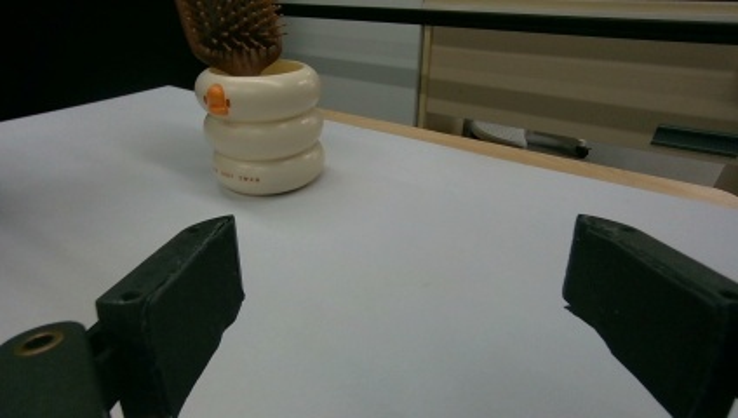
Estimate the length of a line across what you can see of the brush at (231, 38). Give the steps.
True size ≈ 7.5 cm
Edge pixels: (187, 38), (281, 38)
Size in the image = 281 − 187 = 94 px
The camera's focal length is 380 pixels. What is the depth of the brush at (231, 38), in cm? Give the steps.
Depth = focal length × true size ÷ size in the image = 380 × 7.5 ÷ 94 = 30.3 cm
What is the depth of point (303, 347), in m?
0.195
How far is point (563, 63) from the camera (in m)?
1.223
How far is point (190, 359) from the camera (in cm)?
7.1
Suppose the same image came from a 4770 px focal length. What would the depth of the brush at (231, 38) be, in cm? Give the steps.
Depth = focal length × true size ÷ size in the image = 4770 × 7.5 ÷ 94 = 380.6 cm
